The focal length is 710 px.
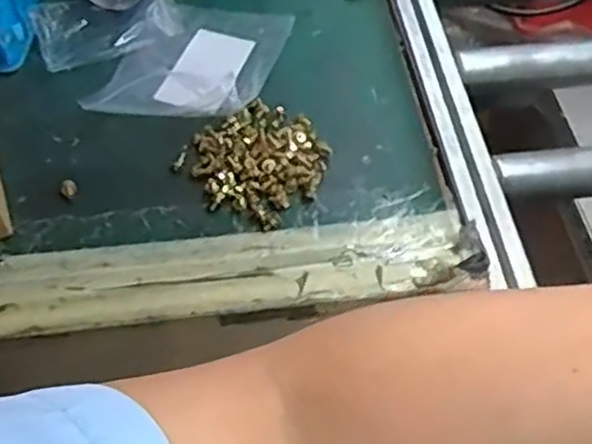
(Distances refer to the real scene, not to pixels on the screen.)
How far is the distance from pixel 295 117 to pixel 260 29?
0.440ft

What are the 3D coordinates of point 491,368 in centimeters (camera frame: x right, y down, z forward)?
(7.1, 5.3, 25.8)

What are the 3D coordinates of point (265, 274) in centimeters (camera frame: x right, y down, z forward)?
(-2.4, 4.1, 56.1)

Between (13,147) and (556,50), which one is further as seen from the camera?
(556,50)

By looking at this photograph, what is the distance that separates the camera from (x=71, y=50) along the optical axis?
27.45 inches

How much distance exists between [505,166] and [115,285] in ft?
1.223

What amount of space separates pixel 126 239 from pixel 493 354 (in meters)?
0.384

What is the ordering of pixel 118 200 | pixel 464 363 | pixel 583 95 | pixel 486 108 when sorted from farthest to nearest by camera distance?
pixel 486 108 → pixel 583 95 → pixel 118 200 → pixel 464 363

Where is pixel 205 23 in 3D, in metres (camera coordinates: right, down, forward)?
(-0.092, -0.202, 0.736)

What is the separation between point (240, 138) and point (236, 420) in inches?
15.32

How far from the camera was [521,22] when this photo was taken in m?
1.082

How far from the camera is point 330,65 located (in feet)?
2.292

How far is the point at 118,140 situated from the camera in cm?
63.4

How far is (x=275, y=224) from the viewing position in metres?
0.588

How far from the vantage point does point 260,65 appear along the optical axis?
69.8 centimetres

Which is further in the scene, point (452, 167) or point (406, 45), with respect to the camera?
point (406, 45)

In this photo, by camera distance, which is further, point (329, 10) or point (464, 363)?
point (329, 10)

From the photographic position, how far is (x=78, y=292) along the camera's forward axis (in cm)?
54.9

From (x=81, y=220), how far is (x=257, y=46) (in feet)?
0.824

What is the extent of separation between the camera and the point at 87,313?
1.764ft

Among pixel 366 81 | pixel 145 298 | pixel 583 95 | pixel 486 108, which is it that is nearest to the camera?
pixel 145 298

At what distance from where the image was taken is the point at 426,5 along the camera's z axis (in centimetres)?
78.4

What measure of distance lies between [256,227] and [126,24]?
27.8 centimetres
